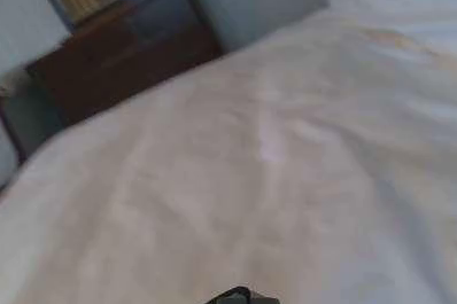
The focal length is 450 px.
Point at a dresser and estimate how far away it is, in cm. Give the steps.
Location: (154, 34)
Edges: (42, 87), (203, 11)
Size in the image = √((203 - 42)² + (87 - 11)²) = 178 px
Actual size ≈ 106.5 cm
Distance from the camera = focal length × actual size / size in the image = 450 × 106.5 / 178 = 269.2 cm
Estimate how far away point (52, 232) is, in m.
0.721
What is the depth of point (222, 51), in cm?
261.5
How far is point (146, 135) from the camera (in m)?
0.954
